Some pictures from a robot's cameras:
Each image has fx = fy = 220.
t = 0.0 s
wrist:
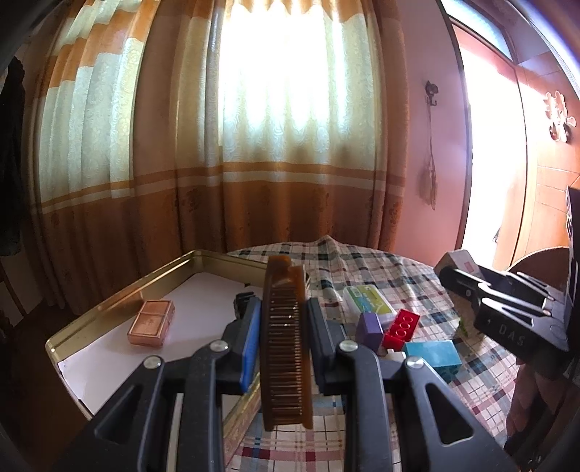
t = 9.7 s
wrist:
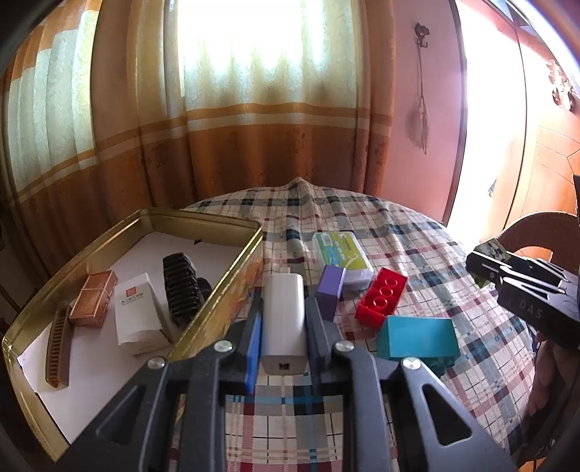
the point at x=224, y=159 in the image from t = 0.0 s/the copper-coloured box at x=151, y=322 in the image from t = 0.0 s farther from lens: point at x=224, y=159 in the image from t = 0.0 s
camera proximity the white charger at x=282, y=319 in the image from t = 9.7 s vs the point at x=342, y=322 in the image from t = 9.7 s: white charger at x=282, y=319 in the image from t = 9.7 s
